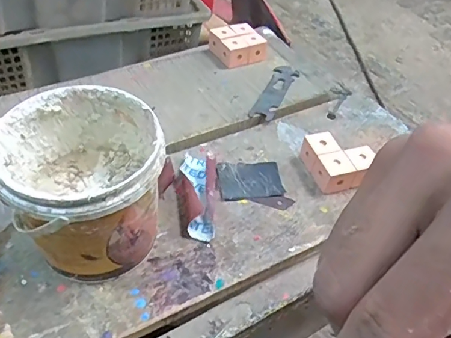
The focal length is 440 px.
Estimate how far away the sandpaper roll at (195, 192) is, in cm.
44.7
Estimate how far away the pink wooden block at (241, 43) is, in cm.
64.4
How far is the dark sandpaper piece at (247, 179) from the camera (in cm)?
47.4
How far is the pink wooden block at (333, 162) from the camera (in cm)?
48.0
